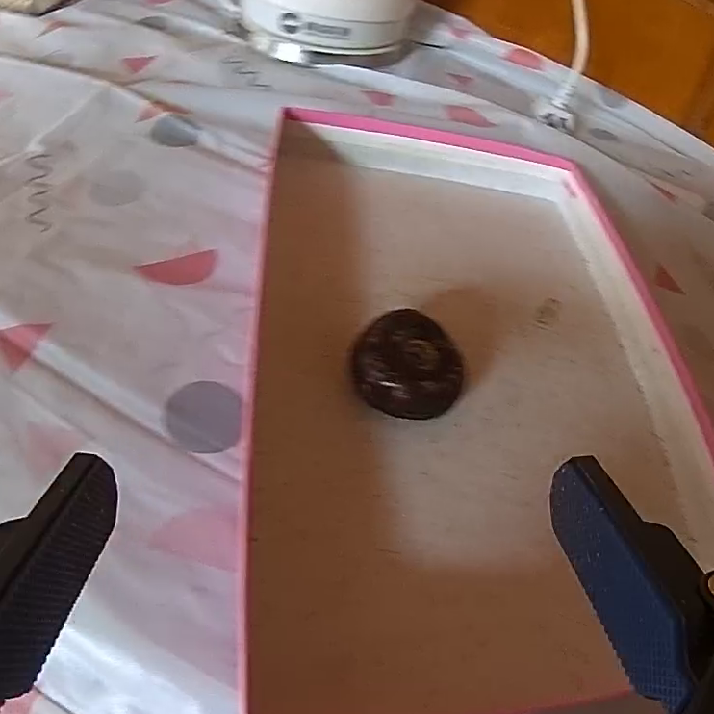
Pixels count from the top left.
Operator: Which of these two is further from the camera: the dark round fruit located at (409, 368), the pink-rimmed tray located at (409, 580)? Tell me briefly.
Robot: The dark round fruit, it's more distant.
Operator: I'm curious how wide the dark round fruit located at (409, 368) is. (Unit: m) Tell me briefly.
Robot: Probably around 0.043 metres.
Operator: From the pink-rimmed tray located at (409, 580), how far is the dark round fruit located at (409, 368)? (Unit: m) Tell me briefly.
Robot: It's about 0.076 metres.
